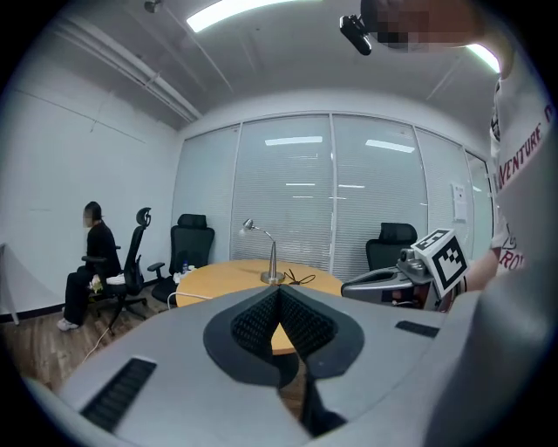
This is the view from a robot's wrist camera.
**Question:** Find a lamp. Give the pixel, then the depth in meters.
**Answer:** (x=271, y=260), 0.800 metres

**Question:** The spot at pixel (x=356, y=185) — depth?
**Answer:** 1.146 metres

